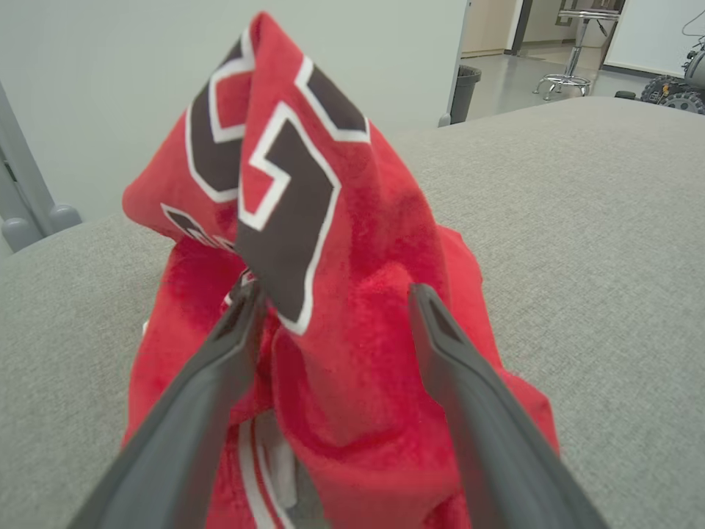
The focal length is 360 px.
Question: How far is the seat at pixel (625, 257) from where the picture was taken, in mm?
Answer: Roughly 263 millimetres

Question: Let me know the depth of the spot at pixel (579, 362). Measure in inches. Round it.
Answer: Roughly 7 inches

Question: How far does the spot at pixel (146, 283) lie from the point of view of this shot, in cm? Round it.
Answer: Roughly 22 centimetres

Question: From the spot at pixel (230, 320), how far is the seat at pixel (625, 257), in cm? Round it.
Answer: Roughly 28 centimetres

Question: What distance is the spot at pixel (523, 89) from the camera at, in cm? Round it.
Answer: Roughly 247 centimetres

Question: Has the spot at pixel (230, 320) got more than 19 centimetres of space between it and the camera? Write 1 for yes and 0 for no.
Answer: 0

